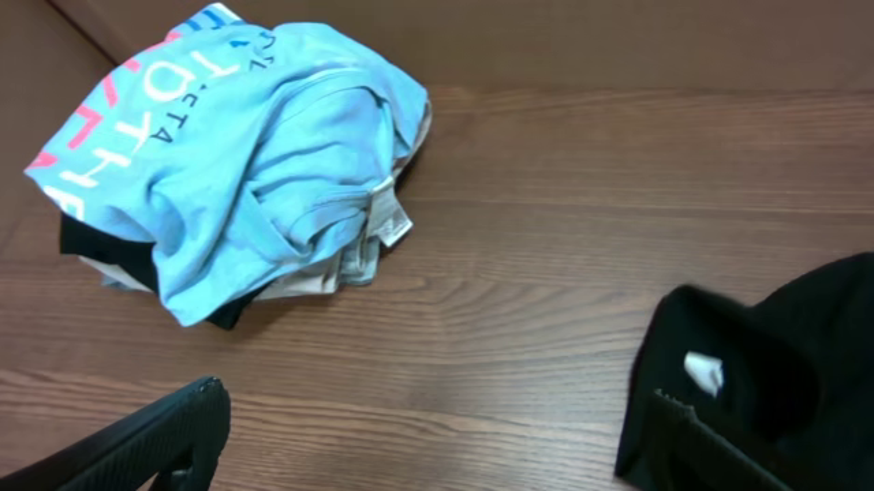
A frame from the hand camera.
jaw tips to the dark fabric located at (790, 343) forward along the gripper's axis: 8 inches
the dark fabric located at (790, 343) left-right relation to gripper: right
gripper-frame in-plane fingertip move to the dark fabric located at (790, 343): right by 11 inches, down by 6 inches
